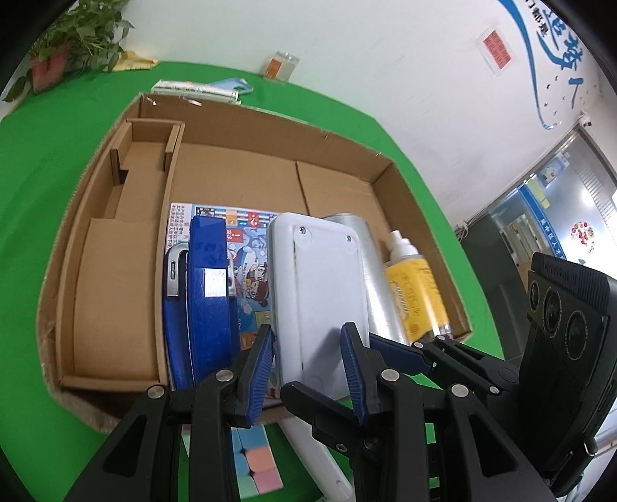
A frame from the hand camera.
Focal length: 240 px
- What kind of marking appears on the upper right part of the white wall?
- Blue lettering with a curved line
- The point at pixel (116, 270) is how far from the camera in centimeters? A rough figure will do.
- 15cm
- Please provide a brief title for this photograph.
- Robotic gripper above an open cardboard box
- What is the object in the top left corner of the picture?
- It is a green leafy plant in a reddish pot.
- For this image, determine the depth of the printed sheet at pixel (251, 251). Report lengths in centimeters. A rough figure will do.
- 24cm
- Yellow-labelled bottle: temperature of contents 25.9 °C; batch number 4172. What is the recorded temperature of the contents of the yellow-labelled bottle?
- 25.9 °C
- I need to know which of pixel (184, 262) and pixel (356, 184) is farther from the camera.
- pixel (356, 184)
